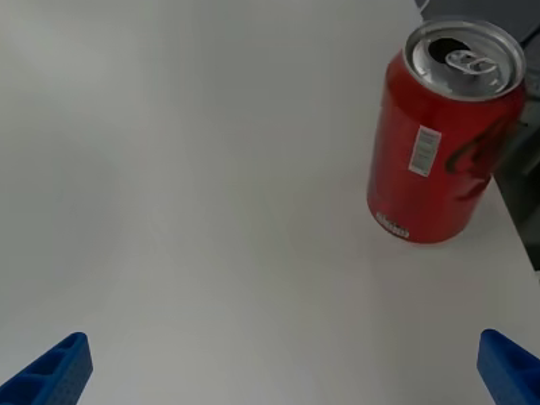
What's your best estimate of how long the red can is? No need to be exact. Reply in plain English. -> About 12 centimetres.
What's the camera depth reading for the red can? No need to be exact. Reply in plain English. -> Depth: 23 centimetres.
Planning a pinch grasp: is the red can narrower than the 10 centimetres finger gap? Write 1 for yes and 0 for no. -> 1
